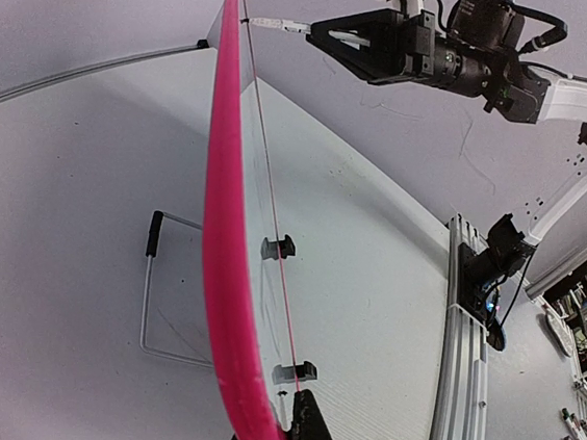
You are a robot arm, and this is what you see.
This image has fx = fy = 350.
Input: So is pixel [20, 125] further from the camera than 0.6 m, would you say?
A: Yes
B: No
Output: B
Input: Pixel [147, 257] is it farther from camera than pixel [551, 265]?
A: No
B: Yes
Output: A
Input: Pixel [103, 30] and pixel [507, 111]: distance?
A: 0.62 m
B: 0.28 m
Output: A
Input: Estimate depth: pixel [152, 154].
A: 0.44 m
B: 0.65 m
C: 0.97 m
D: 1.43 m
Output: A
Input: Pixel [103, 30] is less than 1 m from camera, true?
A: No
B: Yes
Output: B
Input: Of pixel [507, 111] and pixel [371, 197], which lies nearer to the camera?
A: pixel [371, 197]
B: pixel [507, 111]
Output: B
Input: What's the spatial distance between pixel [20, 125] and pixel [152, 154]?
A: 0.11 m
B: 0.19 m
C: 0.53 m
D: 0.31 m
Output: B
